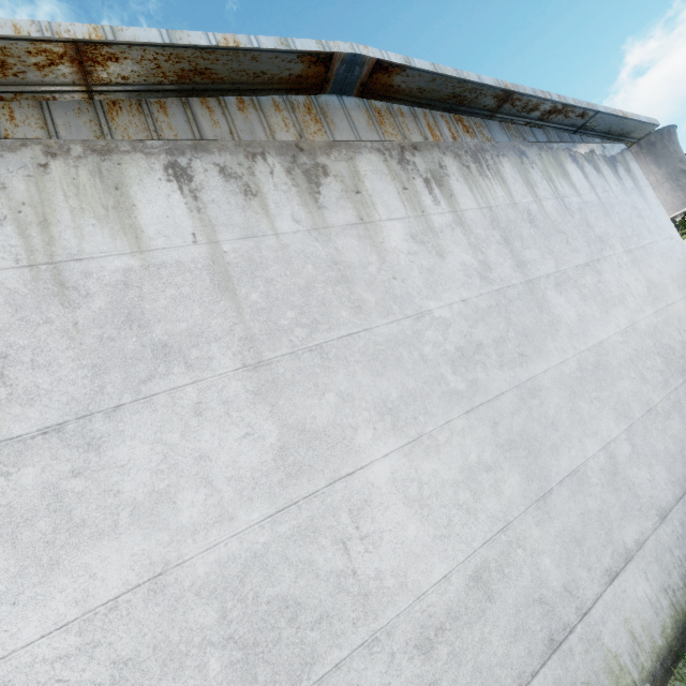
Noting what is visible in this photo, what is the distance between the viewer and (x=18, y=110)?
10.7 ft

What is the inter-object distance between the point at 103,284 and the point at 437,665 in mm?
4708

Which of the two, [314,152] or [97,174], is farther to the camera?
[314,152]

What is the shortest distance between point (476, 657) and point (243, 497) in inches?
112

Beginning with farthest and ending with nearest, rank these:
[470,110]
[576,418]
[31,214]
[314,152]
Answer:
[470,110] > [576,418] > [314,152] > [31,214]

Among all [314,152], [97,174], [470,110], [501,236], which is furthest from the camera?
[470,110]

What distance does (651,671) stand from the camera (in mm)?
4160

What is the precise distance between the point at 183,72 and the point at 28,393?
3.62 metres

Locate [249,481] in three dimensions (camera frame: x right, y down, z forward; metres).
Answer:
(-0.84, 1.25, 3.08)

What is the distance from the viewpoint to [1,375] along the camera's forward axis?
2641 mm

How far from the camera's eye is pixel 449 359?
14.4 ft

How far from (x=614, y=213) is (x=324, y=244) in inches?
277

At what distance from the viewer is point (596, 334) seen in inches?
228

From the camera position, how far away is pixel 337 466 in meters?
3.43

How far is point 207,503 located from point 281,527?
69cm

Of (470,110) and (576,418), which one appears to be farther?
(470,110)

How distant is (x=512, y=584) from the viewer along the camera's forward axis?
3.79 m

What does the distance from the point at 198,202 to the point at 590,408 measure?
19.8 feet

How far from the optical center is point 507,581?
3.78 metres

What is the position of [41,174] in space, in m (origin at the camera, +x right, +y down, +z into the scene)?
(-2.80, -1.57, 3.18)

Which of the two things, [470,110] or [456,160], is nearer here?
[456,160]

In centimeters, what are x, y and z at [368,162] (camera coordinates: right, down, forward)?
(36, -259, 491)

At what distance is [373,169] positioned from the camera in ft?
16.1
